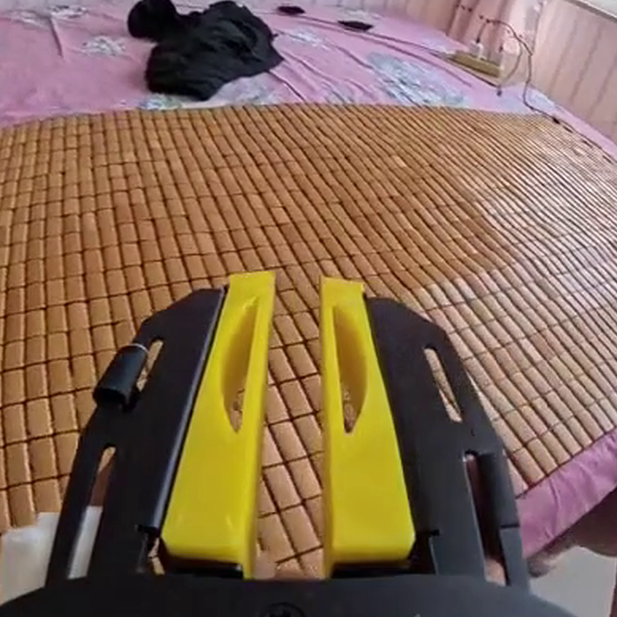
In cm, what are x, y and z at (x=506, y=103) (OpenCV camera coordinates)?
(60.9, -61.1, 119.2)

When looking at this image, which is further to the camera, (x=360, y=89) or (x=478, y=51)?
(x=478, y=51)

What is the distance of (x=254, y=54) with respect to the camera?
987 mm

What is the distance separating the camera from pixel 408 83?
3.697ft

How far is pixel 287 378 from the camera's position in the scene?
17.10 inches

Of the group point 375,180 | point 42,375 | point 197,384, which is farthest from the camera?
point 375,180

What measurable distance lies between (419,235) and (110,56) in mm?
902

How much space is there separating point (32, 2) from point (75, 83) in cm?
92.3

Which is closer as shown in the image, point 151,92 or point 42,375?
point 42,375

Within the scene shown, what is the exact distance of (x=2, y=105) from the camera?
28.36 inches

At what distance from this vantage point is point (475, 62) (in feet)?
4.528

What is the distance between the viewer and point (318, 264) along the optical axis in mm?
557

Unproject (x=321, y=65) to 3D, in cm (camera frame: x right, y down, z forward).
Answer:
(3.7, -65.2, 109.5)

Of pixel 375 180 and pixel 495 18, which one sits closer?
pixel 375 180

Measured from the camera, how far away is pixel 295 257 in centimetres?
55.7

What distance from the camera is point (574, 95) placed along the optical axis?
5.534ft

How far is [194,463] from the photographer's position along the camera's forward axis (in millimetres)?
73

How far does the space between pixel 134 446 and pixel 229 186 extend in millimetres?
604

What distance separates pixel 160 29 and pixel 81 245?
0.917 meters

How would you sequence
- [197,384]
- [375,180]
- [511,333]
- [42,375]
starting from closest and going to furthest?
[197,384]
[42,375]
[511,333]
[375,180]

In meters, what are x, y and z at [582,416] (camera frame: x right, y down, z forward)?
(0.322, 0.131, 0.463)

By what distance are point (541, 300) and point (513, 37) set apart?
166.4 cm

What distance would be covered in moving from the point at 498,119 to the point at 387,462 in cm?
123.7
